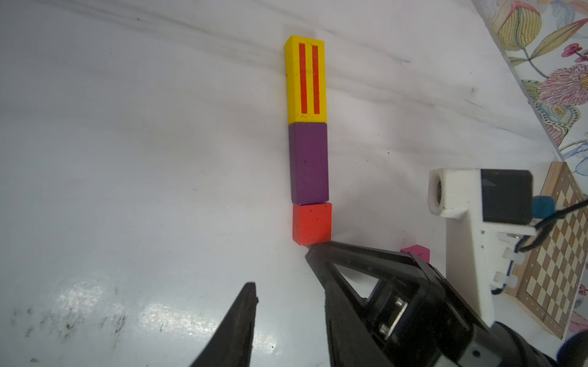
The purple block at (309,162) is approximately 30 millimetres in width.
The physical length of the purple block at (309,162) comes to roughly 58 millimetres.
Measured across, the red block at (311,228) comes to 31 millimetres.
